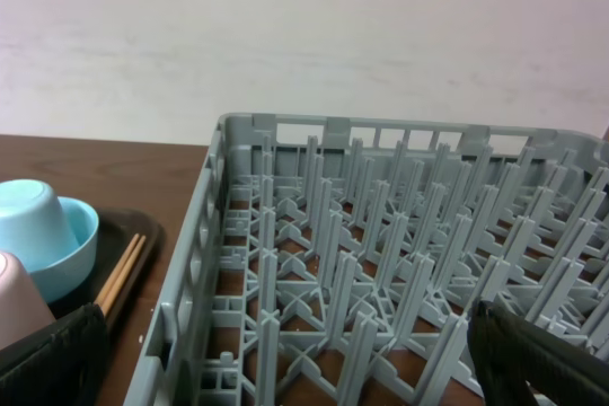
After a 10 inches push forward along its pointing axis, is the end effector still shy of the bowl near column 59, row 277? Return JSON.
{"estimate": false}
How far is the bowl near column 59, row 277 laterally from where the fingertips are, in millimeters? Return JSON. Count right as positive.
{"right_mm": -174}
